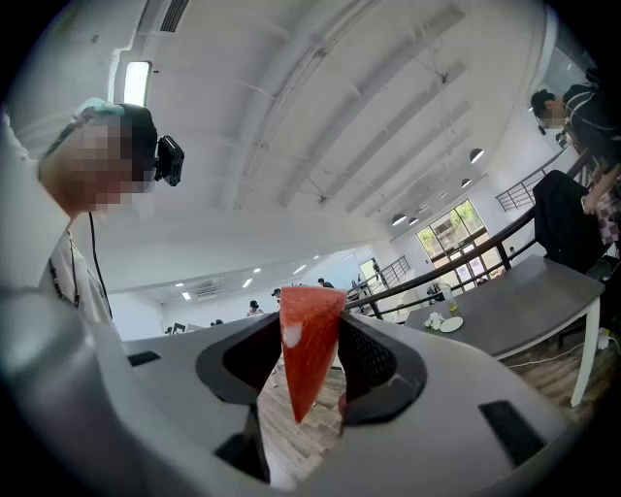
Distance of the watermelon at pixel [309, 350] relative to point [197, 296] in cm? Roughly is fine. approx. 771 centimetres
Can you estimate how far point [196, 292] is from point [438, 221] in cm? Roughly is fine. approx. 1205 centimetres
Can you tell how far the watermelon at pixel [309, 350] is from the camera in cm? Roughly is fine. approx. 7 centimetres
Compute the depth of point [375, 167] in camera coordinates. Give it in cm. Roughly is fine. approx. 379 centimetres
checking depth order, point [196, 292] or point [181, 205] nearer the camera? point [181, 205]
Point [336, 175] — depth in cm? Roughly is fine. approx. 362 centimetres
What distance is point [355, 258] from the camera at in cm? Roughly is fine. approx. 628 centimetres
